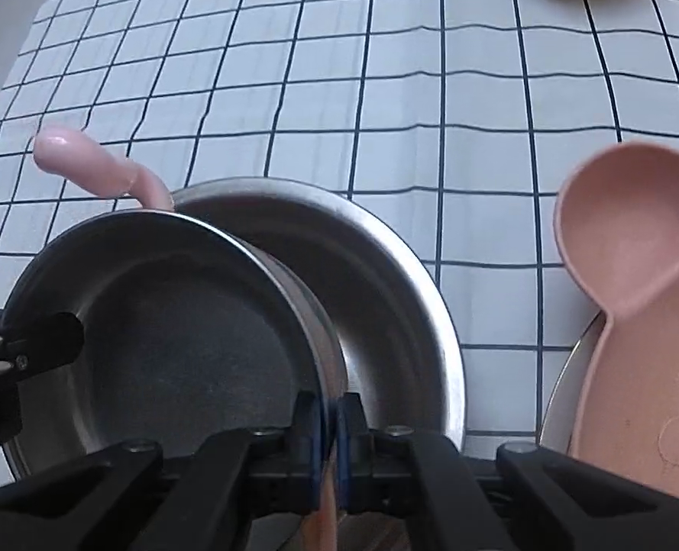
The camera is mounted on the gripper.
Operator: is the spot at [69, 414] more distant from the lens than the spot at [554, 155]
Return JSON.
Robot: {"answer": false}
Operator: I want to know how far the spot at [502, 52] is from the spot at [69, 414]. Use inches. Return JSON.
Robot: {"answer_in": 11.2}
Operator: how far the spot at [554, 155] from the spot at [580, 262]
Use inches. Return JSON.
Robot: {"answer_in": 3.8}
Operator: Which is closer: the spot at [614, 461], the spot at [502, 52]? Return JSON.
Robot: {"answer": "spot at [614, 461]"}
